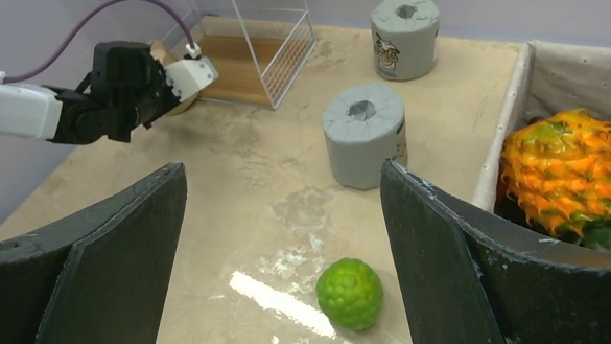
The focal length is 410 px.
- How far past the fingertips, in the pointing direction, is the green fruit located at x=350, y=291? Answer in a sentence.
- The along-axis distance from the fingertips to the green fruit located at x=350, y=291 works out to 57 mm.
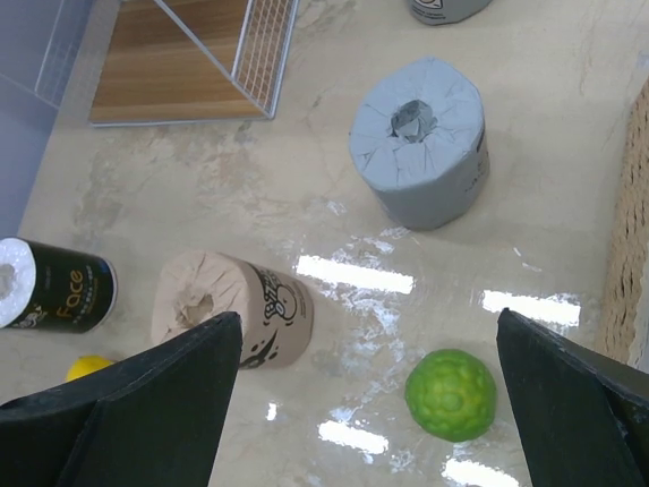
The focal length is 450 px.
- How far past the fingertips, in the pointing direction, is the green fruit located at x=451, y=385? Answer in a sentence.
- The along-axis distance from the fingertips to the green fruit located at x=451, y=385 works out to 67 mm.
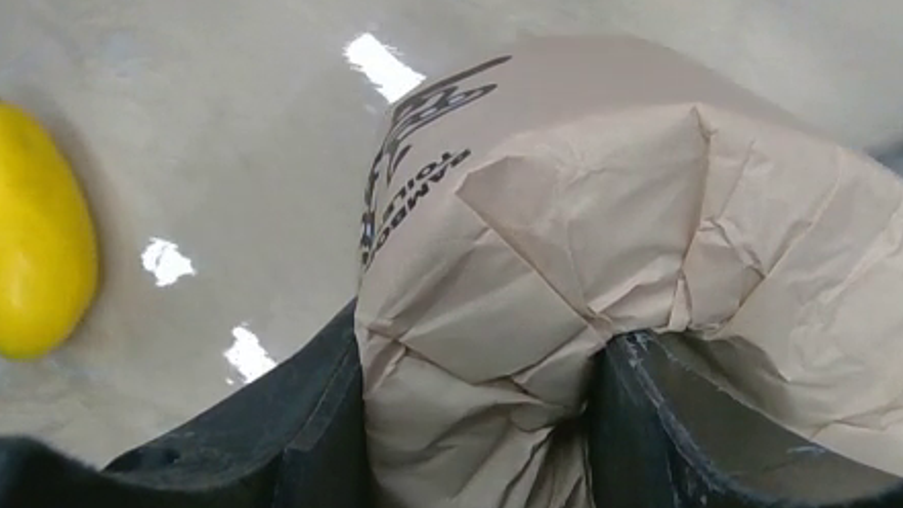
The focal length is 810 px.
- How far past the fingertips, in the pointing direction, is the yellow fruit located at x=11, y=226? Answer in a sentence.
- The along-axis distance from the fingertips to the yellow fruit located at x=11, y=226 works out to 137 mm.
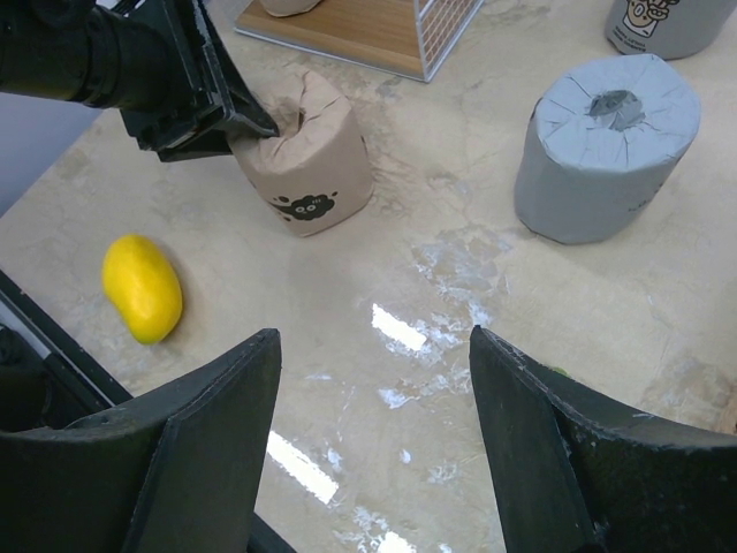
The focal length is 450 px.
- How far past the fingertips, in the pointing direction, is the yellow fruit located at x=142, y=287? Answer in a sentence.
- The along-axis distance from the fingertips to the yellow fruit located at x=142, y=287 works out to 182 mm.
